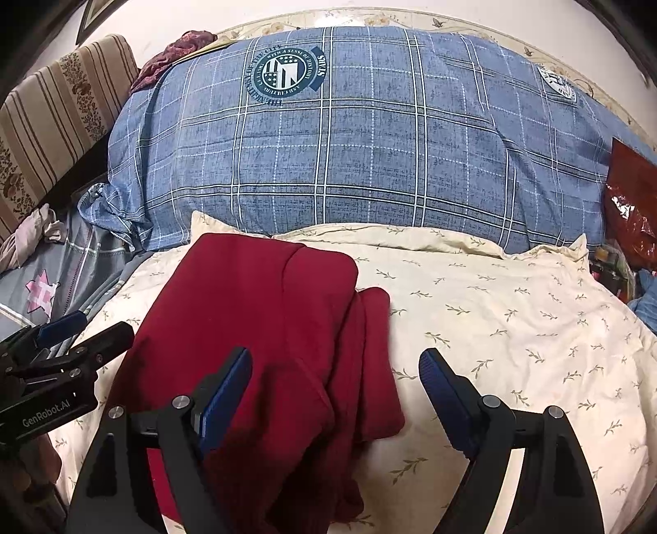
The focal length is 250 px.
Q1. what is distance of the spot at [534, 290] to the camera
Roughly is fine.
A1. 249 mm

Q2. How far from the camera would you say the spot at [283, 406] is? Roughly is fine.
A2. 116 mm

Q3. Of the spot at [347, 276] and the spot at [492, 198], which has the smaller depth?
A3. the spot at [347, 276]

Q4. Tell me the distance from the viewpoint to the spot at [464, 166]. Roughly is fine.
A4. 320 mm

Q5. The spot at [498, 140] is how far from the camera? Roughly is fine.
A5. 284 mm

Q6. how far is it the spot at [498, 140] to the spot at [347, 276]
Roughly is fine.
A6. 336 mm

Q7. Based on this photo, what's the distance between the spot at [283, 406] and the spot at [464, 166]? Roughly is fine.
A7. 386 mm

